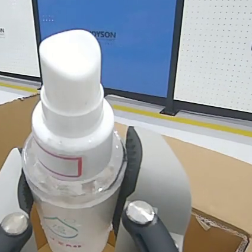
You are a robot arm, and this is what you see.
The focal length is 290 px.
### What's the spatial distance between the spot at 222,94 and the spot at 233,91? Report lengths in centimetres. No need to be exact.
Estimated: 8 centimetres.

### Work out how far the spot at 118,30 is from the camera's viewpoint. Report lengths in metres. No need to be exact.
Depth: 2.53 metres.

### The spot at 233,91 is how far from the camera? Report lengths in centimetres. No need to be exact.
About 234 centimetres from the camera.

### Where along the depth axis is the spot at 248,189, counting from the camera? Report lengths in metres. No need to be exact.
Roughly 0.40 metres.

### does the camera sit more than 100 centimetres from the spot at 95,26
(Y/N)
Y

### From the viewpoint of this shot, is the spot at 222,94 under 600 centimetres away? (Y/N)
Y

